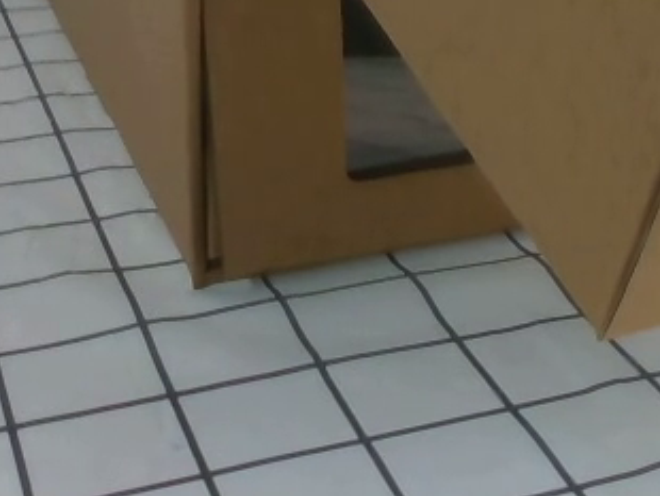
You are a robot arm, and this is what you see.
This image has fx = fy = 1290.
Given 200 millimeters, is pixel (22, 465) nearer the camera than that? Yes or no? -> No.
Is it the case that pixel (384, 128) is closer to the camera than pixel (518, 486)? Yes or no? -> No.
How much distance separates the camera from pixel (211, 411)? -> 328 millimeters.
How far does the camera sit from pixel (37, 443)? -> 317 millimeters.
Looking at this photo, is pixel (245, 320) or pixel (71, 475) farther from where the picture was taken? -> Pixel (245, 320).
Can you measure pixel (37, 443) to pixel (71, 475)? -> 16 millimeters.
